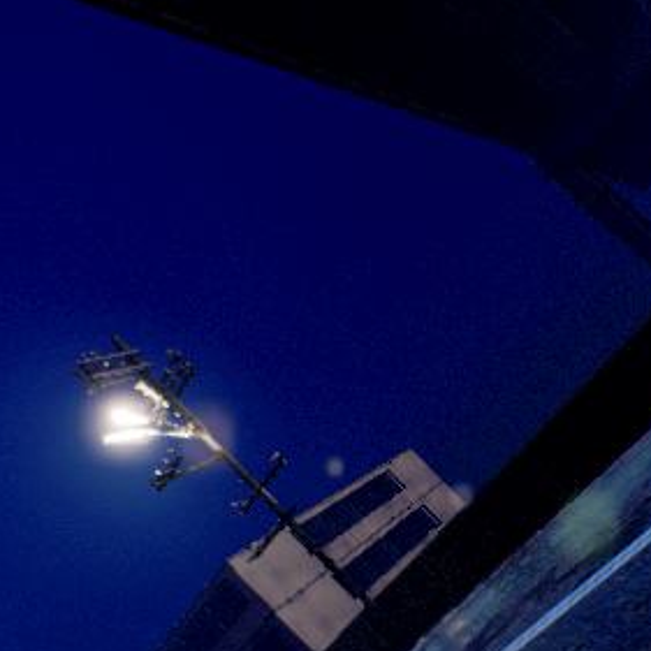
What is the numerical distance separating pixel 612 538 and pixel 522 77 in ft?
110

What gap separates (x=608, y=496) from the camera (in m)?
9.20

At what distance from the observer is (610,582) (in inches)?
197

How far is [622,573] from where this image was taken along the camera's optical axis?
4.95 meters

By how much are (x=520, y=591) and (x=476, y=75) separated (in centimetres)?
2922

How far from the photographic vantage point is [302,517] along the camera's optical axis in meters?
36.0

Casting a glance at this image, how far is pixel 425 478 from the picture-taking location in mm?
45648

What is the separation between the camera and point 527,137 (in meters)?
45.2

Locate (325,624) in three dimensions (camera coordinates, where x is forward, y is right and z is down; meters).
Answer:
(30.91, 0.01, 13.30)

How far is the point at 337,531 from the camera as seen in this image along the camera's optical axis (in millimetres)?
38367

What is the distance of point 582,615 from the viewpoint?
4856 mm

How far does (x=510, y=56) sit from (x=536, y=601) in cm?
2749

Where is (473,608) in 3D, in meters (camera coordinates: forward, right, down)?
(11.38, 2.45, 4.68)

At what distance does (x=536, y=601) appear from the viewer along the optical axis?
6.95 m

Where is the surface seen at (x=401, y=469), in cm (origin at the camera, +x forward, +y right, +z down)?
(4499, 485, 916)
